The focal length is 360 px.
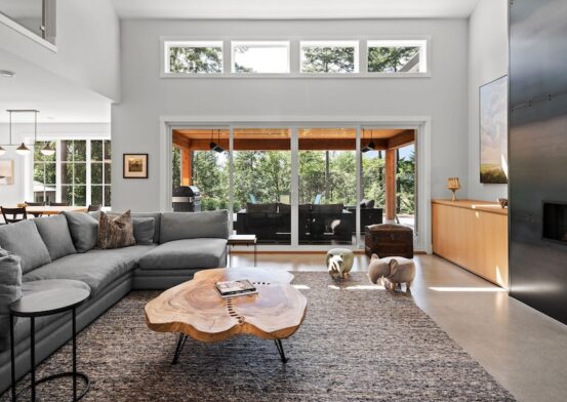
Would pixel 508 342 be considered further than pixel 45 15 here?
No

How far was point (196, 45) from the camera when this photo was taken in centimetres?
632

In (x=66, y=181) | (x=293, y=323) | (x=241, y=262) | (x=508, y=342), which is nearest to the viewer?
(x=293, y=323)

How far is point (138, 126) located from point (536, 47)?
5.66 meters

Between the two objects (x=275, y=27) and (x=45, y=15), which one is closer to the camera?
(x=45, y=15)

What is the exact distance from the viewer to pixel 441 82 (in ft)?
20.5

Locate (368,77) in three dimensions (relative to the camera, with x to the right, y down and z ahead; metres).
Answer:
(1.47, -2.14, 6.21)

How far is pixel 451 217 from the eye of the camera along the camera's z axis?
5.61 meters

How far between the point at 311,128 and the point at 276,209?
5.16 feet

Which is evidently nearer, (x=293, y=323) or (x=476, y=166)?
(x=293, y=323)

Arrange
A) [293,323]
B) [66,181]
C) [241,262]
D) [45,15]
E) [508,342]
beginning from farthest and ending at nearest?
[66,181] → [241,262] → [45,15] → [508,342] → [293,323]

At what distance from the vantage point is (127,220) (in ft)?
14.4

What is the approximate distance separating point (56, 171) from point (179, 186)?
418 centimetres

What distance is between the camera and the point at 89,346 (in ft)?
8.66

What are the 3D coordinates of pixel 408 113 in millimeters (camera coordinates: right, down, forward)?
(2177, -1531, 6281)

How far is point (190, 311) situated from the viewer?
230 cm

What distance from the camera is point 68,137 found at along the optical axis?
842cm

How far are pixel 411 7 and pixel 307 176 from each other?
10.8 feet

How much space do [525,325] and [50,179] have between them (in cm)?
956

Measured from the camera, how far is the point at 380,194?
6565 mm

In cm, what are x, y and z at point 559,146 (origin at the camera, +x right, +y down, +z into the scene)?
(246, -49, 325)

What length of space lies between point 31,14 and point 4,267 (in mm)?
3370

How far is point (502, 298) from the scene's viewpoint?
3.93m
